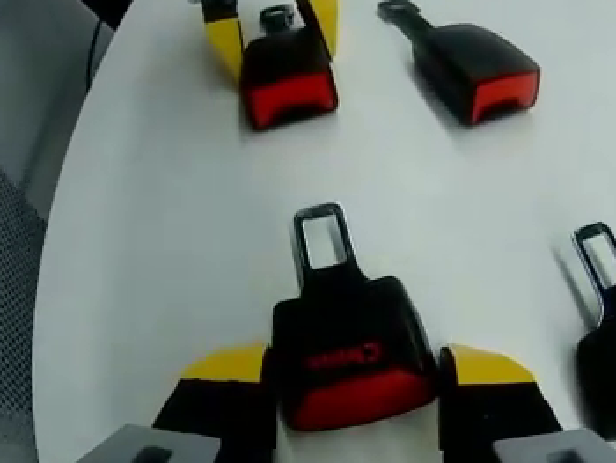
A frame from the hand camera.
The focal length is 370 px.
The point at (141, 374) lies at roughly 14.2cm from the camera.
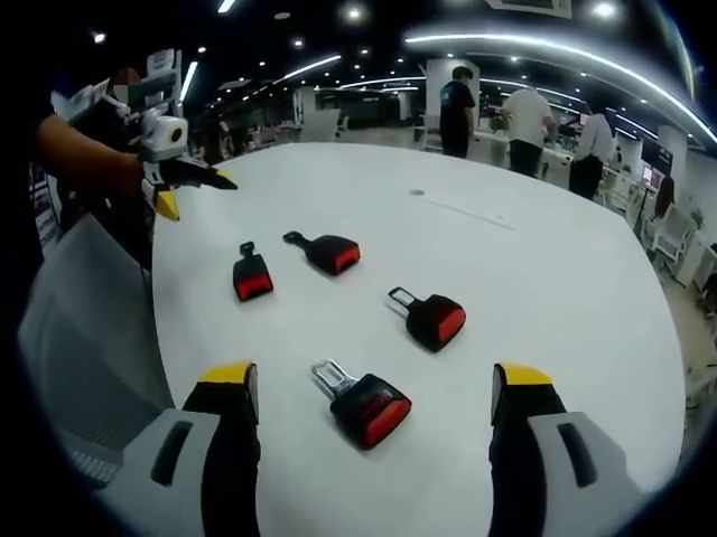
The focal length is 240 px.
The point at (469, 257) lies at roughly 34.1cm from the camera.
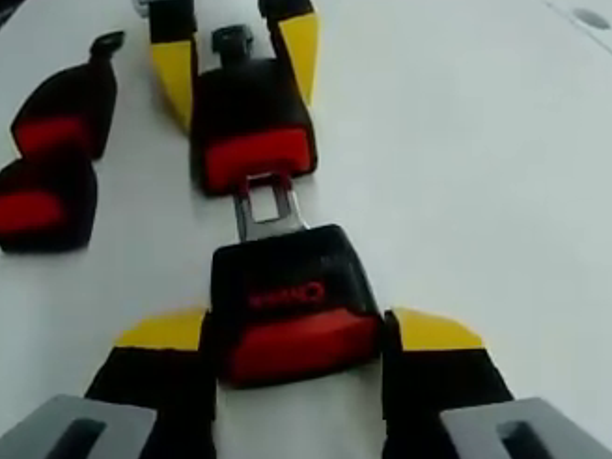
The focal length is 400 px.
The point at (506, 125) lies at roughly 18.4cm from the camera.
